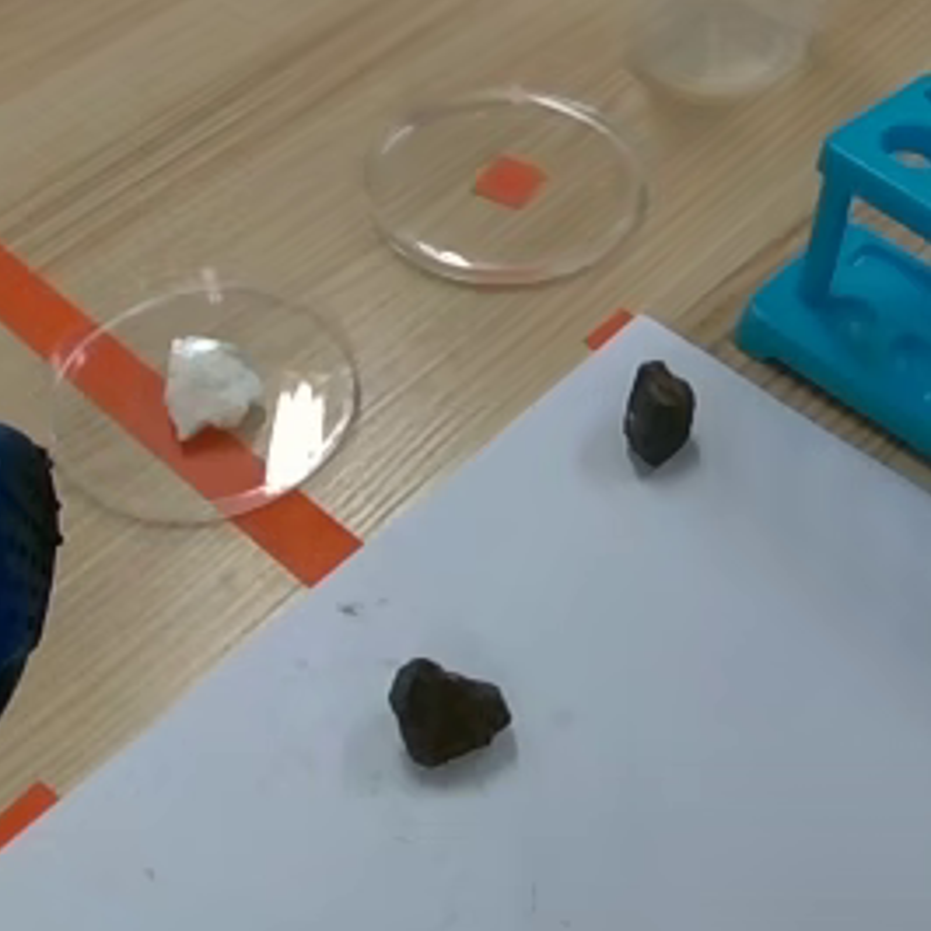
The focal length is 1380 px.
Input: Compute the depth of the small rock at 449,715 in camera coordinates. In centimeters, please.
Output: 32.5 centimeters.
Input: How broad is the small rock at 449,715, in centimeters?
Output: 2.4 centimeters.
